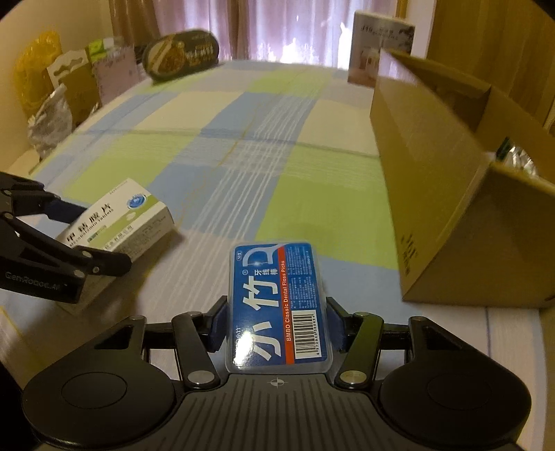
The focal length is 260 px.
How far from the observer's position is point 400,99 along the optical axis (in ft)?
0.691

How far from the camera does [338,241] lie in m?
0.224

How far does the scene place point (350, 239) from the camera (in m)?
0.226

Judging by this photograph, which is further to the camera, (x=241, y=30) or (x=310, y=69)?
(x=241, y=30)

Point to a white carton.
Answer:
[378,48]

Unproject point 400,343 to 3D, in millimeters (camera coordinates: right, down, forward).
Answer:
(46, 38, 83)

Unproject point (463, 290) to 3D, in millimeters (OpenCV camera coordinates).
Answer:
(142, 38, 158)

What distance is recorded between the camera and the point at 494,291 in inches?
6.00

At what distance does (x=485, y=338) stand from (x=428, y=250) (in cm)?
11.2

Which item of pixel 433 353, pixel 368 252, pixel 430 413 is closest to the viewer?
pixel 430 413

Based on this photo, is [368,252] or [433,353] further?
[368,252]

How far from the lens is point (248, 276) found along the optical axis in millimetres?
136

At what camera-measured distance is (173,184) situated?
27.5cm

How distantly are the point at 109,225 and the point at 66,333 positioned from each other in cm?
10.5

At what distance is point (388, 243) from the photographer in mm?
223

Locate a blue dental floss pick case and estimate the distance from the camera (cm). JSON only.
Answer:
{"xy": [278, 305], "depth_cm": 12.5}

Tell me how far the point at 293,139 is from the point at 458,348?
0.321 meters

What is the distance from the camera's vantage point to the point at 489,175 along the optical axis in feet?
0.289

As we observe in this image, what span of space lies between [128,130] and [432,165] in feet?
1.493
